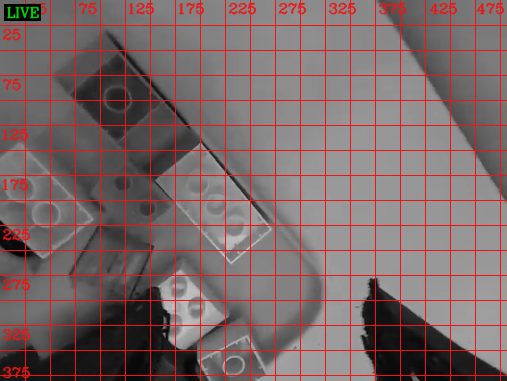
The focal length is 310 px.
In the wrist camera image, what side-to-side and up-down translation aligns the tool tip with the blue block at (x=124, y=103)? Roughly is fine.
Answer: left by 68mm, then up by 45mm
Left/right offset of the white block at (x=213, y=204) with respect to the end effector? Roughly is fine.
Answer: left by 27mm
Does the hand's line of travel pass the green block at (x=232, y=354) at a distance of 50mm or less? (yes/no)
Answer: no
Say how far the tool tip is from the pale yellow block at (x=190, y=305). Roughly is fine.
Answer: 95mm
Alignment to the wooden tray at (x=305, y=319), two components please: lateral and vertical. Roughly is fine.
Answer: right by 30mm, then down by 94mm
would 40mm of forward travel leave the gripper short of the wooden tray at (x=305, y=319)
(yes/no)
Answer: yes
